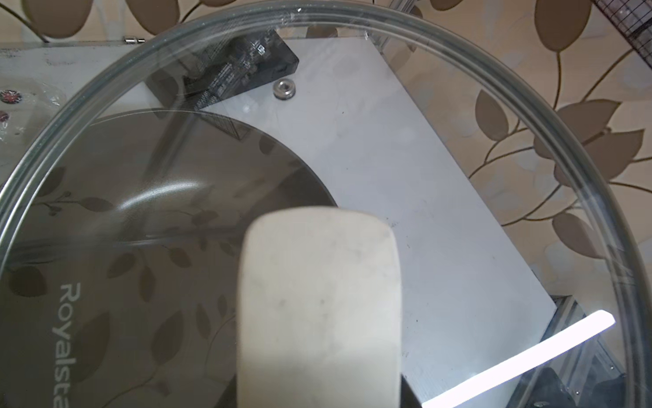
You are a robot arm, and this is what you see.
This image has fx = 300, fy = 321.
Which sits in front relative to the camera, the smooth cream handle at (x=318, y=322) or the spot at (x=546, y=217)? smooth cream handle at (x=318, y=322)
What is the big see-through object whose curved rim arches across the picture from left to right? It looks like a round glass lid.
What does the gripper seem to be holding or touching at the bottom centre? It seems to be holding a smooth cream-coloured handle.
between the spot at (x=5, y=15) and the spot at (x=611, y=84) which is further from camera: spot at (x=611, y=84)
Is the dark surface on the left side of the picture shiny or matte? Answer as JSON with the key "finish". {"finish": "shiny"}
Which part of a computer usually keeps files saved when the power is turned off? The storage drive
